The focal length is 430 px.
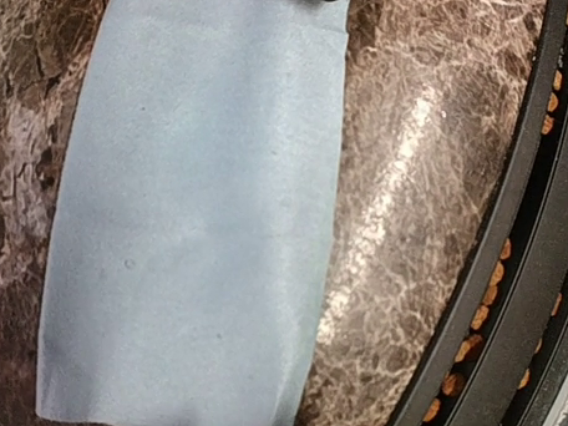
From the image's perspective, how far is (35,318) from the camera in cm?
10.1

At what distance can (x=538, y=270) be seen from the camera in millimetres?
120

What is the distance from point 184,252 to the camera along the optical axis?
107mm

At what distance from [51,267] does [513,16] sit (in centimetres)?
16.6

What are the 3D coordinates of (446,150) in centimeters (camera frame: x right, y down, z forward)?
(4.7, -1.8, 11.8)

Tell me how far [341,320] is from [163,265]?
1.94 inches

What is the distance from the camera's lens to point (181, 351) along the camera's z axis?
0.105 meters

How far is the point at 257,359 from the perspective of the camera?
10.7 cm

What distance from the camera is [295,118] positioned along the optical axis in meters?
0.113

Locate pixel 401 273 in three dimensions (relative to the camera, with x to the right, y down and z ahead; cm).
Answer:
(3.3, 1.7, 11.5)

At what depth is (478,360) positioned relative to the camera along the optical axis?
117 mm

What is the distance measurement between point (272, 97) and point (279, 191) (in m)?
0.025

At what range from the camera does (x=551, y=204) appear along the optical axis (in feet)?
0.401

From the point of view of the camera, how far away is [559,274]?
0.398ft

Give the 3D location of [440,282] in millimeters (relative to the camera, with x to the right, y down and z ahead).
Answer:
(45, 20, 116)

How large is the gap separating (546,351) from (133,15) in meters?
0.169

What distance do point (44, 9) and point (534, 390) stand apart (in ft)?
0.657

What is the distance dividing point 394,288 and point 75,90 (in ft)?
0.342
